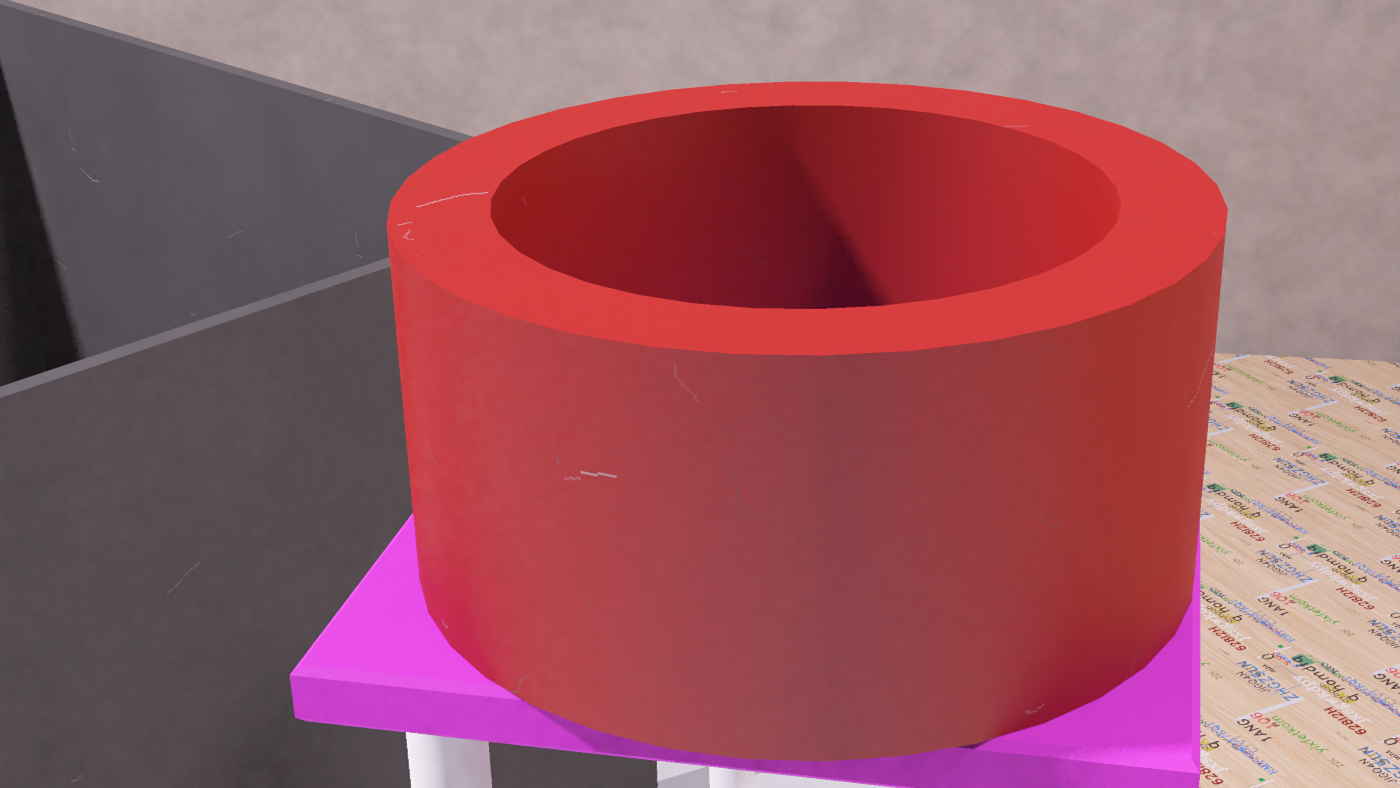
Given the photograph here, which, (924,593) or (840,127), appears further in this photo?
(840,127)

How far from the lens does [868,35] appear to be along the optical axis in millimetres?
2894

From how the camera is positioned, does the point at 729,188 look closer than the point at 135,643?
Yes

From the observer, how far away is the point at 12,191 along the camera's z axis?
0.890 metres

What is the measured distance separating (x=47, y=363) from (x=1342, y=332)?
237.8 cm

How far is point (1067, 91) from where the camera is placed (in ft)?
9.431

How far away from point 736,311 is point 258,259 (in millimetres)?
582

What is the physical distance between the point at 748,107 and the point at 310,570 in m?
0.313

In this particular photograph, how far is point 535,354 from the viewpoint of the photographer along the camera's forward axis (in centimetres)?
20.9

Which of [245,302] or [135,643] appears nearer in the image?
[135,643]

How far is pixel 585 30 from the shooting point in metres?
2.969

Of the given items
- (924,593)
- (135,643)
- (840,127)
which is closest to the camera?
(924,593)

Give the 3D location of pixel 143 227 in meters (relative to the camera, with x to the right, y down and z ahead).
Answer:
(-0.228, -0.068, 0.819)

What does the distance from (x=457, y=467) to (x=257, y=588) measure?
1.095ft

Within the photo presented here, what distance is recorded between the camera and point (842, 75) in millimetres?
2925

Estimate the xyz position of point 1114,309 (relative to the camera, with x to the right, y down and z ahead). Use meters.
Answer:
(0.043, -0.009, 0.207)

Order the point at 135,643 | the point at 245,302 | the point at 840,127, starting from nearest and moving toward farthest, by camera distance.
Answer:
the point at 840,127
the point at 135,643
the point at 245,302

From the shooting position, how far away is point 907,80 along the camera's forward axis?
291.1cm

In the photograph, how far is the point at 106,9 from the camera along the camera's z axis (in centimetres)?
309.6

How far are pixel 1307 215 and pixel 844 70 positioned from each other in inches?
27.53

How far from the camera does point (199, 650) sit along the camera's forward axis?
535 mm

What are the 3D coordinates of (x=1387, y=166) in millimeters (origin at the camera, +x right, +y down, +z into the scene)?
(974, -322, 2835)

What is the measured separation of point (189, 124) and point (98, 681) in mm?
312
